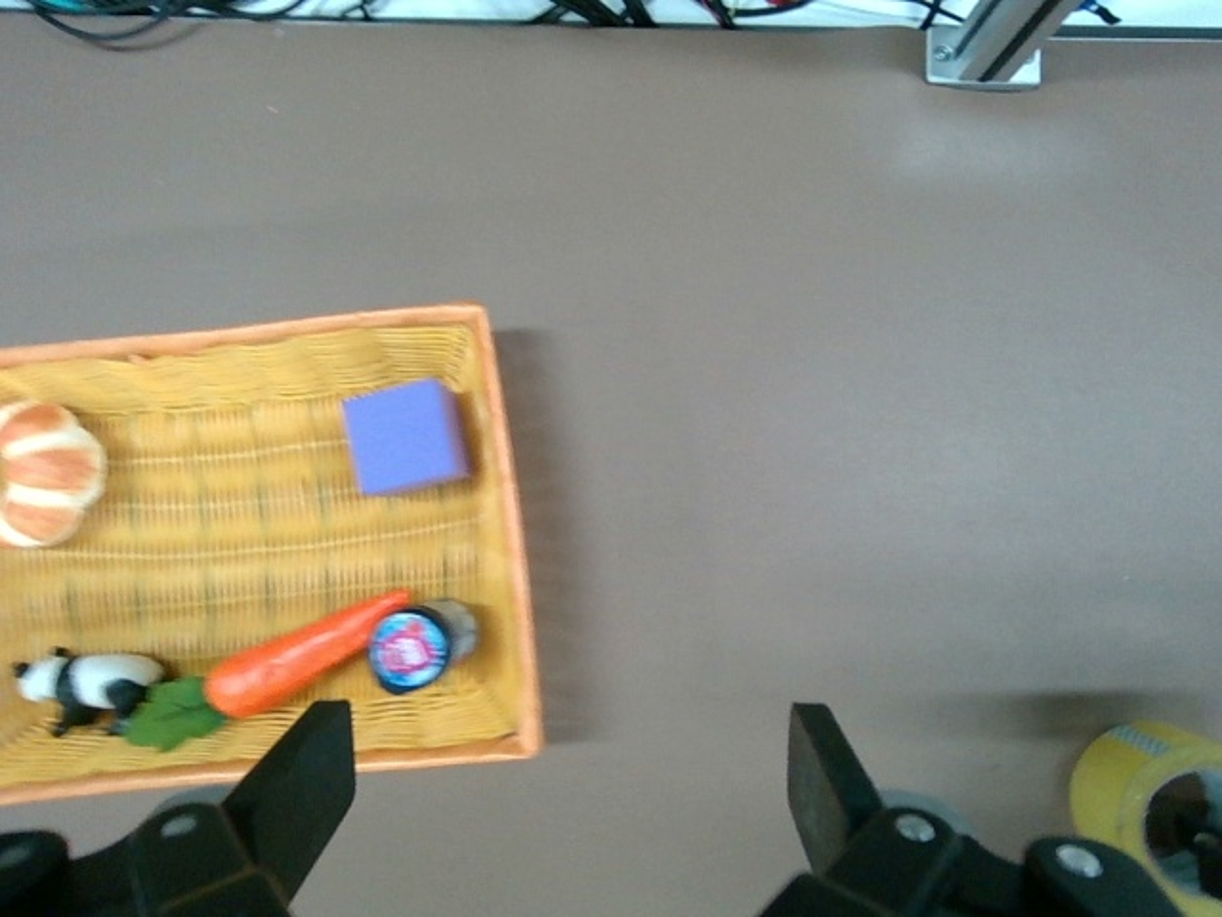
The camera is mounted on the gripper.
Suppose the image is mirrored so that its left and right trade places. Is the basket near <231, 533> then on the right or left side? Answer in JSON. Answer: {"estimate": "right"}
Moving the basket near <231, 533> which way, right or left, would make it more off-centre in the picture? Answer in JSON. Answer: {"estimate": "left"}
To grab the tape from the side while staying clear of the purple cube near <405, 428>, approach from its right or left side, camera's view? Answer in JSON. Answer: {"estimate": "right"}
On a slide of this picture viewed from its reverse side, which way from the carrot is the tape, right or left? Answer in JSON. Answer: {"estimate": "left"}
